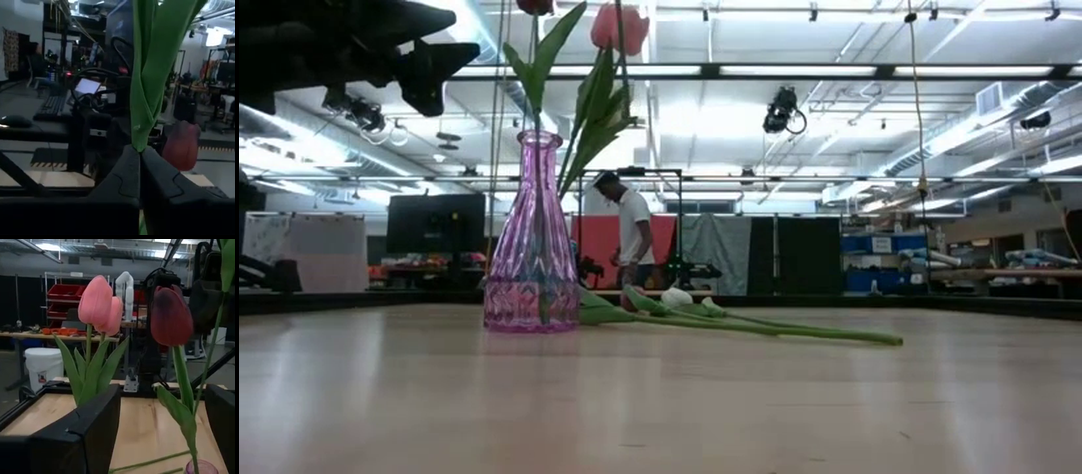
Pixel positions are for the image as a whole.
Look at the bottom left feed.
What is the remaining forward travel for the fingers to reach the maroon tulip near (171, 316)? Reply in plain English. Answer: Counting only the direction the gripper points, the maroon tulip near (171, 316) is ahead of the jaw tips by 5.6 centimeters.
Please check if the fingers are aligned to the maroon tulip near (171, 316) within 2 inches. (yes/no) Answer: yes
